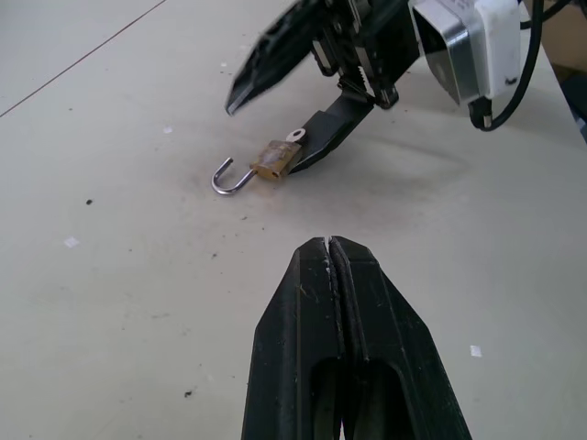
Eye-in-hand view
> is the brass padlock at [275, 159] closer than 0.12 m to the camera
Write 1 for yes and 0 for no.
0
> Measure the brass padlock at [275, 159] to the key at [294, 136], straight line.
0.024 m
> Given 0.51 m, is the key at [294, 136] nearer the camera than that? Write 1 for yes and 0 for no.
1
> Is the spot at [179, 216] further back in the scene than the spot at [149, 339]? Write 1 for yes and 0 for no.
1
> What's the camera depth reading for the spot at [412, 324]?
0.066 m
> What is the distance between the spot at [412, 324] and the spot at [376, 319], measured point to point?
0.007 m
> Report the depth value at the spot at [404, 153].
0.237 m
